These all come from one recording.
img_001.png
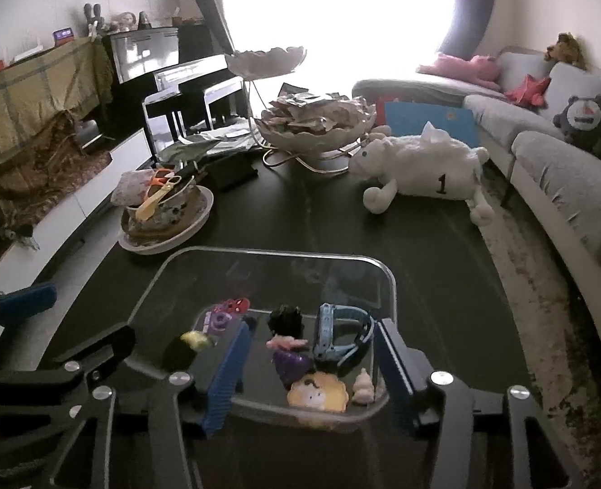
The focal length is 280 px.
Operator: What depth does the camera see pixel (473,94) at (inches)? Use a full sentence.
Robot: The camera sees pixel (473,94) at a depth of 50.9 in.
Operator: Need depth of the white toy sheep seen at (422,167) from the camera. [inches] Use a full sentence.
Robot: The depth of the white toy sheep seen at (422,167) is 17.8 in.
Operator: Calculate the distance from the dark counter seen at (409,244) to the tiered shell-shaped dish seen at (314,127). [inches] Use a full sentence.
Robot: The dark counter seen at (409,244) and the tiered shell-shaped dish seen at (314,127) are 11.6 in apart.
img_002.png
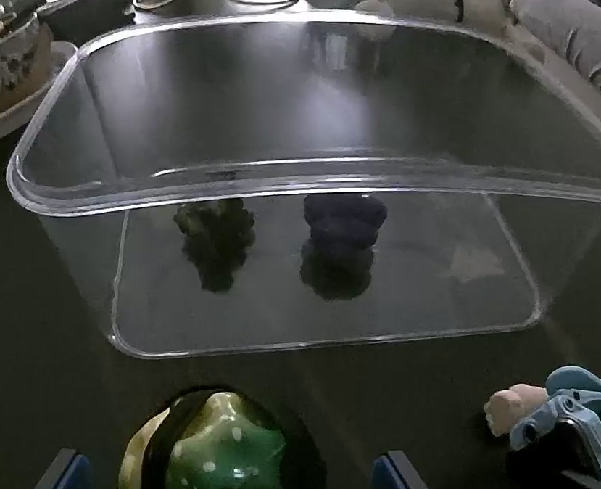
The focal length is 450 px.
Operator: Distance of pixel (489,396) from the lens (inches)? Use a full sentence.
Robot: Pixel (489,396) appears at a camera distance of 7.0 in.
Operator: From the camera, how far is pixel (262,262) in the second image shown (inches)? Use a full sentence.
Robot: The estimated depth of pixel (262,262) in the second image shown from the camera is 5.6 in.
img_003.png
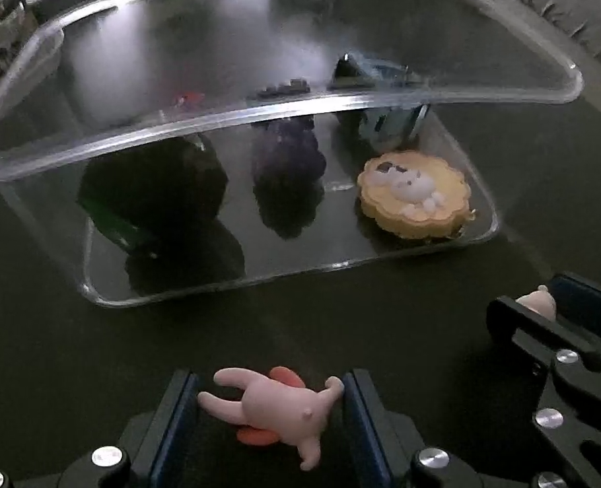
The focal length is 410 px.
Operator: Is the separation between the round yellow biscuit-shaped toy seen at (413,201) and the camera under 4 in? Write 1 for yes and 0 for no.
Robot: 0
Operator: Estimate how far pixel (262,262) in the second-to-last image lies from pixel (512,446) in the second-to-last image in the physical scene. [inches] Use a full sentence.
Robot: Measured point to point, pixel (512,446) in the second-to-last image and pixel (262,262) in the second-to-last image are 4.3 in apart.
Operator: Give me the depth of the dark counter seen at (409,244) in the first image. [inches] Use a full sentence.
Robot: The distance from the camera to the dark counter seen at (409,244) in the first image is 15.6 in.
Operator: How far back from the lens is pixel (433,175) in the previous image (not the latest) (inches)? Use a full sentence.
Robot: The estimated depth of pixel (433,175) in the previous image (not the latest) from the camera is 4.8 in.
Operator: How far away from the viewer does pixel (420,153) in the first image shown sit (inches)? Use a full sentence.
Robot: The range from the camera to pixel (420,153) in the first image shown is 17.7 in.
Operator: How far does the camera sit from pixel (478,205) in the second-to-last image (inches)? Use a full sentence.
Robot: From where the picture was taken, pixel (478,205) in the second-to-last image is about 5.3 in away.
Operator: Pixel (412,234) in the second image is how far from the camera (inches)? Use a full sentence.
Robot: The depth of pixel (412,234) in the second image is 5.5 in.
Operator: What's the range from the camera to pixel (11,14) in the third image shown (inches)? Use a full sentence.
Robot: From the lens, pixel (11,14) in the third image shown is about 11.1 in away.
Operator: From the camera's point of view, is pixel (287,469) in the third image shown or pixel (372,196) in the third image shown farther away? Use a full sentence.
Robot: Ranking pixel (372,196) in the third image shown and pixel (287,469) in the third image shown by depth, the farther comes out as pixel (372,196) in the third image shown.
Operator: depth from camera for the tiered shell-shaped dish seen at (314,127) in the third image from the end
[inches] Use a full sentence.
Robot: Seen from the camera, the tiered shell-shaped dish seen at (314,127) in the third image from the end lies at a depth of 20.3 in.
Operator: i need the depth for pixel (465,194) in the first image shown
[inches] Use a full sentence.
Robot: Pixel (465,194) in the first image shown is at a depth of 17.7 in.
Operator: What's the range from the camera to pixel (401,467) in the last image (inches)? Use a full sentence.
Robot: The camera sees pixel (401,467) in the last image at a depth of 2.9 in.
